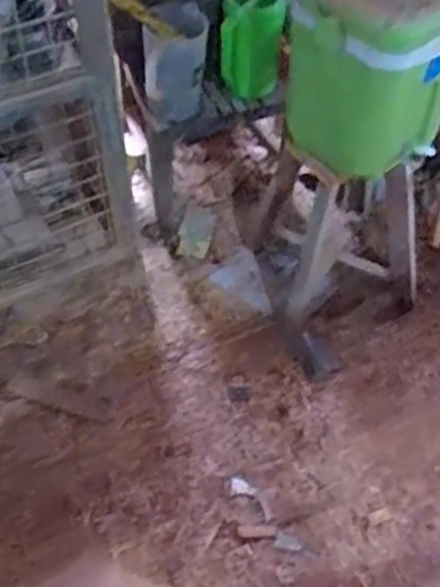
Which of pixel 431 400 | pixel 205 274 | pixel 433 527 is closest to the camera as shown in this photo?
pixel 433 527

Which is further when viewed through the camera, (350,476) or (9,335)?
(9,335)

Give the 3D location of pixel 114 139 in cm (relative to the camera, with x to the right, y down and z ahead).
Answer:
(-22.6, -33.2, 158.9)

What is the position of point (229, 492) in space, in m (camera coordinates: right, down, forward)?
(0.020, 0.423, 1.564)

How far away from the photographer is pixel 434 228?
1916 millimetres

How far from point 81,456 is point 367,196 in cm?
94.8

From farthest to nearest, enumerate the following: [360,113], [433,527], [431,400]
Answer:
[431,400]
[433,527]
[360,113]

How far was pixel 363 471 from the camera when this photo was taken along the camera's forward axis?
158.5 cm

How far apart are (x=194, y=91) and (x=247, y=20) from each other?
0.189 meters

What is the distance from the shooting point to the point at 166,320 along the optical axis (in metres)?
1.792

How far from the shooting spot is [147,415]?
65.51 inches

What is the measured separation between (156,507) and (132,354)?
1.235 ft

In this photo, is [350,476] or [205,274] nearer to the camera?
[350,476]

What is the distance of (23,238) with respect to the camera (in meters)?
1.736

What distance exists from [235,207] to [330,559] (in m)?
0.959

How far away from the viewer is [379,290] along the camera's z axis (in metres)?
1.834

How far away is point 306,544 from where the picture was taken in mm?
1494

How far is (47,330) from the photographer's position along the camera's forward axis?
5.782 ft

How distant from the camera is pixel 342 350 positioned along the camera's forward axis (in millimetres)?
1753

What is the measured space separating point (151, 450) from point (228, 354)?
0.293 meters

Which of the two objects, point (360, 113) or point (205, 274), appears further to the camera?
point (205, 274)

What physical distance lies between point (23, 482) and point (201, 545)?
41.1 centimetres

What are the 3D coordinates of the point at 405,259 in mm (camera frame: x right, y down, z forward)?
(458, -83, 1823)
